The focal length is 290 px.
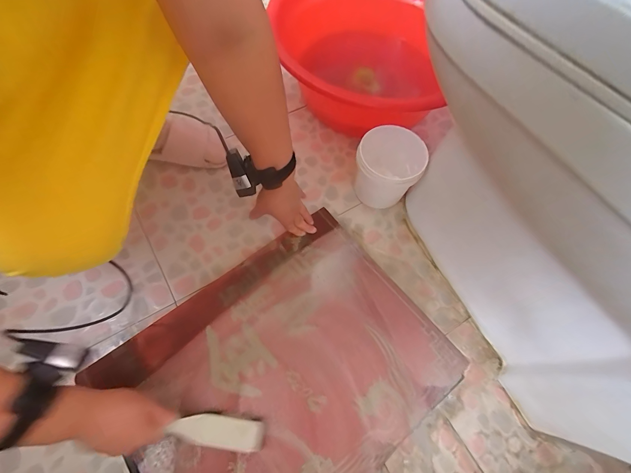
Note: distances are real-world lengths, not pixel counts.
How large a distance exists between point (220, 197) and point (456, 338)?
53.6 cm

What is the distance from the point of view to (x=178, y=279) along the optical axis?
542 mm

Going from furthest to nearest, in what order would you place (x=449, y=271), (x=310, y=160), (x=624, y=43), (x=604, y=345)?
(x=310, y=160)
(x=449, y=271)
(x=604, y=345)
(x=624, y=43)

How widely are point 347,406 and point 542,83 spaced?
48.0 cm

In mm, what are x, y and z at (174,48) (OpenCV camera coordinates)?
(-156, -208, 321)

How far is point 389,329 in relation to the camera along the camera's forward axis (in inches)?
20.43

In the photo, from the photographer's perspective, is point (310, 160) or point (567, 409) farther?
point (310, 160)

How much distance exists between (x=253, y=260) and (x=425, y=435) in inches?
15.90

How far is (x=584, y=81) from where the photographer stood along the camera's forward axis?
0.699ft

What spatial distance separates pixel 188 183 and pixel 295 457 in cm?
54.3

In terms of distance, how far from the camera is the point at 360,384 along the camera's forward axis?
480mm

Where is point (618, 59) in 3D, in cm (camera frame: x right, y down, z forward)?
(20.5, -12.0, 19.6)

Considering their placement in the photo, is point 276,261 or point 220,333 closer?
point 220,333

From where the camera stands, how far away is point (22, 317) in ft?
1.635

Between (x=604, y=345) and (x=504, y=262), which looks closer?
(x=604, y=345)

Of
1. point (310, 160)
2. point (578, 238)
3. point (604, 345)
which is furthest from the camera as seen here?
point (310, 160)

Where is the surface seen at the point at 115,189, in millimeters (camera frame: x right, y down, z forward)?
(-209, -49, 302)

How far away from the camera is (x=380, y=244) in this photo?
1.940 feet

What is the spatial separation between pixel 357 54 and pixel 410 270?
0.609 m

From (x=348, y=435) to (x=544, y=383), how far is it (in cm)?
29.7

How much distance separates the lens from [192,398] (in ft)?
1.478

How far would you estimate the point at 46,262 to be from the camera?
296 millimetres

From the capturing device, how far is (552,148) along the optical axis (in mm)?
250
